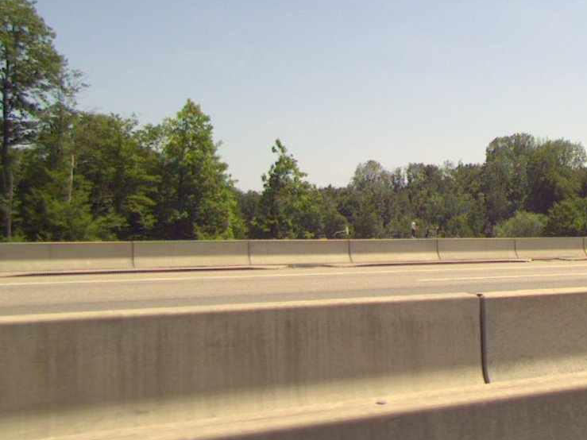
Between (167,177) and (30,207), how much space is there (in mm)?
10649

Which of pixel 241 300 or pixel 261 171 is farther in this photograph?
pixel 261 171

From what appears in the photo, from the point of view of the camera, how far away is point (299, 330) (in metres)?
4.46

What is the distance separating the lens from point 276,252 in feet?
82.9

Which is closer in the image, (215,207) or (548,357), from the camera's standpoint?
(548,357)

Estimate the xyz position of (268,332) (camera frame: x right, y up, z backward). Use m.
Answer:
(-0.12, -0.59, -4.38)

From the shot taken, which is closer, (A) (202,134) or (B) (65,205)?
(B) (65,205)

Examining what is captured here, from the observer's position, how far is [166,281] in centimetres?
659

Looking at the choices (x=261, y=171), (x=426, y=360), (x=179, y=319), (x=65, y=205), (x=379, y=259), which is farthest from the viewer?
(x=261, y=171)

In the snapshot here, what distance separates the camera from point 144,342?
4.12 metres

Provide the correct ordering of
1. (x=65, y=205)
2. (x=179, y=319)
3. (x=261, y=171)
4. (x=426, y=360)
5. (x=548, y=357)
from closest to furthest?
(x=179, y=319), (x=426, y=360), (x=548, y=357), (x=65, y=205), (x=261, y=171)

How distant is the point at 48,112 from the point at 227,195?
15.0m

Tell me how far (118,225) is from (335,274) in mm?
42499

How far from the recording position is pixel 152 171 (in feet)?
188

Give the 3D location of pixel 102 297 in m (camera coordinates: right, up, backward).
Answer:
(-1.49, -0.59, -6.52)

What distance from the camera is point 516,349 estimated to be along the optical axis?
501 centimetres

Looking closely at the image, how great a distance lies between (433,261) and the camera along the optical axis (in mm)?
24395

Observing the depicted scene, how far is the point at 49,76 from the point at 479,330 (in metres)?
58.6

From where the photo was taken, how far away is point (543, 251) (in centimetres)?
2922

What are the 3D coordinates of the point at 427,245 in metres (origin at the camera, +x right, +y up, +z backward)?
(4.82, -0.90, -27.54)

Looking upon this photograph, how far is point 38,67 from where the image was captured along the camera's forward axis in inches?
2354

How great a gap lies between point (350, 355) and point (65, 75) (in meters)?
55.7

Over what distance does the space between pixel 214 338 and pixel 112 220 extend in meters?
55.7
